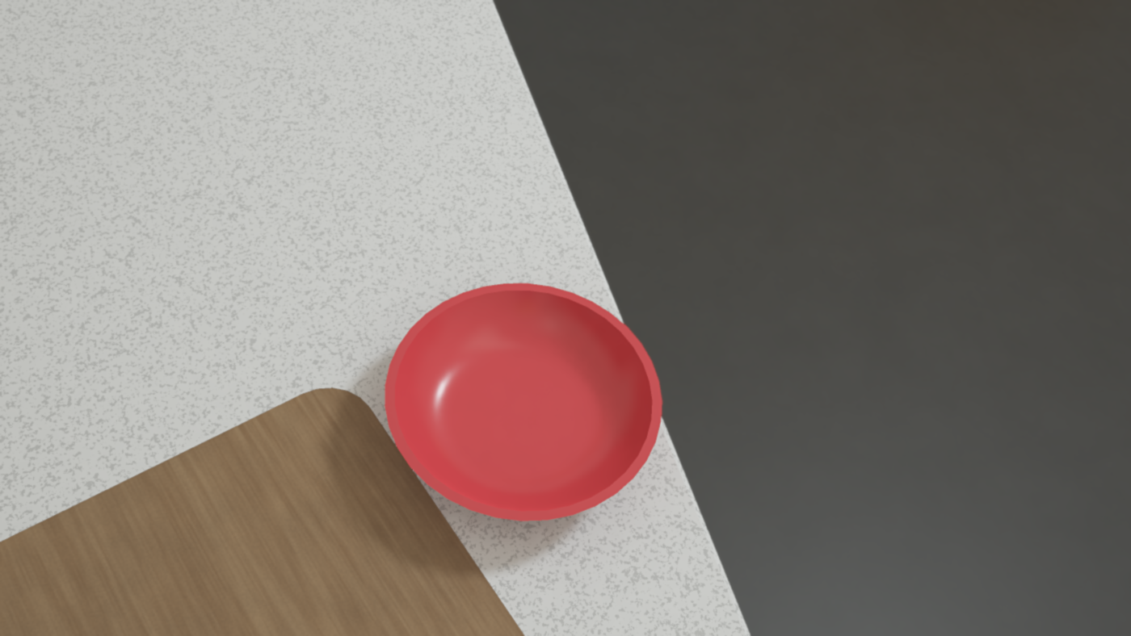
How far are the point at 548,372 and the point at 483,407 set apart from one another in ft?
0.083

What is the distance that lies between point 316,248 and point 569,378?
10.2 cm

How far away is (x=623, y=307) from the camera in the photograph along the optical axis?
3.921 feet

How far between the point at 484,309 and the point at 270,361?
7.1 cm

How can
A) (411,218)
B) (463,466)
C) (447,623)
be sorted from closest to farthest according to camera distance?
(447,623), (463,466), (411,218)

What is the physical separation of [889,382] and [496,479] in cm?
93.4

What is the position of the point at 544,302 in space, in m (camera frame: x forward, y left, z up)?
(0.348, 0.007, 0.005)

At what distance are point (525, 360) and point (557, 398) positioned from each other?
0.017 metres

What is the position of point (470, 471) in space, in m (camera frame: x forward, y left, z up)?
(0.322, 0.029, -0.047)

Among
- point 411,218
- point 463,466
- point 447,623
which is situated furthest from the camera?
point 411,218

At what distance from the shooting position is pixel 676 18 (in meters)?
1.505

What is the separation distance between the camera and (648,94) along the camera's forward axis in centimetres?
140.5

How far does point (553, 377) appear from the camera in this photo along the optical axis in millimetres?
345

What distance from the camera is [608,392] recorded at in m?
0.341

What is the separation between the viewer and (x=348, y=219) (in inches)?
14.95

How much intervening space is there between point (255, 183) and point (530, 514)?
16.8 cm

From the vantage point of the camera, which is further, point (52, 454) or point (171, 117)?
point (171, 117)

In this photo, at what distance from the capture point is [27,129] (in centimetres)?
38.8

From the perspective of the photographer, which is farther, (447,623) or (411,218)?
(411,218)

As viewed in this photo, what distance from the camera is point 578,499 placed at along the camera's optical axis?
310 millimetres

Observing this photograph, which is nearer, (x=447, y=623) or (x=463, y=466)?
(x=447, y=623)

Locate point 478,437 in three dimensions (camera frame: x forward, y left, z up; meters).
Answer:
(0.329, 0.027, -0.037)

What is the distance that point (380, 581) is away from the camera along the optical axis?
0.303 meters
